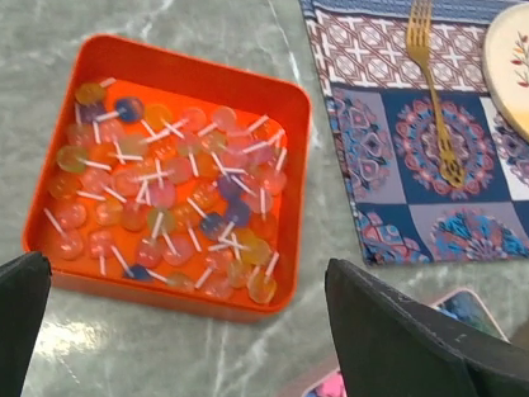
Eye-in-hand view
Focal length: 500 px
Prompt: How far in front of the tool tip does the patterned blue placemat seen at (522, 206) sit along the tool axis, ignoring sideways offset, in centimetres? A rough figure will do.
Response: about 23 cm

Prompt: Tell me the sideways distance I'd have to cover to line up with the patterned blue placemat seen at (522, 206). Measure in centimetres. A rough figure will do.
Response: right by 31 cm

